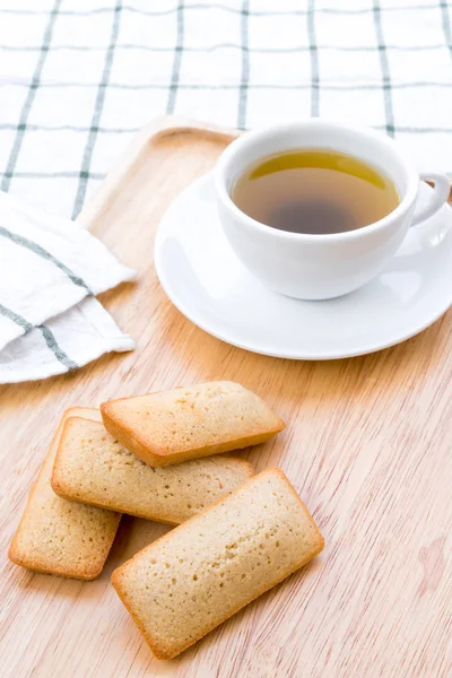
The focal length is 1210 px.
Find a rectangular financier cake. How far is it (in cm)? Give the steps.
Position in the image: (216, 563)
Edges: (135, 619), (302, 504)
Size in pixels = sqrt((302 - 135)^2 + (619 - 504)^2) = 203 px
Real size ≈ 8.1 cm
Distance from the camera = focal length * real size / size in pixels = 1210 * 8.1 / 203 = 48.3 cm
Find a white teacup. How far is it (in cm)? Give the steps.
Position in the image: (321, 250)
Edges: (222, 223), (448, 196)
Size in pixels = sqrt((448 - 222)^2 + (223 - 196)^2) = 228 px
Real size ≈ 10.6 cm
Distance from the camera = focal length * real size / size in pixels = 1210 * 10.6 / 228 = 56.3 cm
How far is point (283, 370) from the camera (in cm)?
57.6
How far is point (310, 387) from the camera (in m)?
0.567
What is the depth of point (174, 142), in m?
0.709
